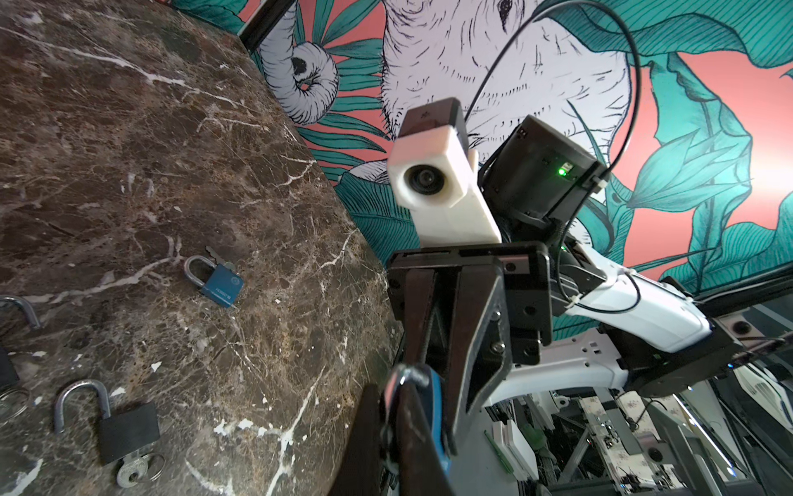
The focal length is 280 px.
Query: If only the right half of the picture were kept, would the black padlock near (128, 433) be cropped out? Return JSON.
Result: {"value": "yes"}
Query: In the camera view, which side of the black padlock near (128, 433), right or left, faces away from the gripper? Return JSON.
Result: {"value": "left"}
